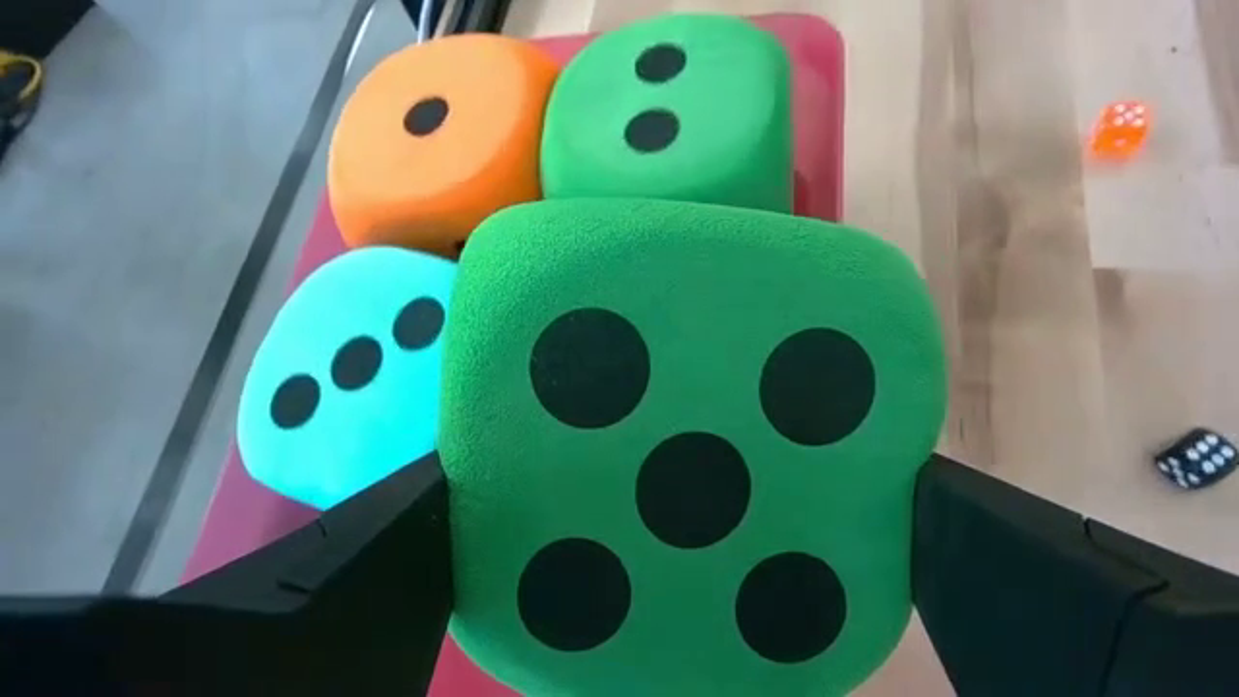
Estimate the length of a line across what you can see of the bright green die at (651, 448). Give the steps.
Actual span ≈ 7.0 cm
Endpoints: (440, 448), (932, 448)
Span in pixels = 932 − 440 = 492 px
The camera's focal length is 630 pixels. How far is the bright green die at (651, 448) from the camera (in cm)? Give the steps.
Depth = focal length × actual span / span in pixels = 630 × 7.0 / 492 = 9.0 cm
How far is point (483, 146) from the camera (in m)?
0.201
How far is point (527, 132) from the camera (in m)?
0.201
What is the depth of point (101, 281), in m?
1.676
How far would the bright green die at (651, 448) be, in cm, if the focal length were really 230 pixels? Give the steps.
Depth = focal length × actual span / span in pixels = 230 × 7.0 / 492 = 3.3 cm
